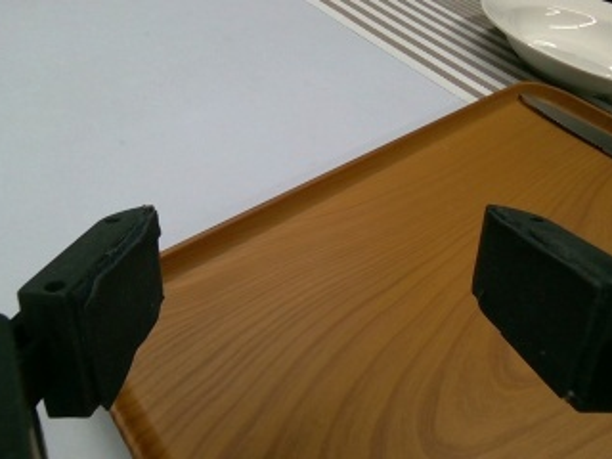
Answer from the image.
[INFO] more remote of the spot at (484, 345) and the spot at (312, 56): The spot at (312, 56).
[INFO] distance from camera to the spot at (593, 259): 0.077 m.
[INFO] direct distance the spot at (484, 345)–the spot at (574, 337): 0.116 m.
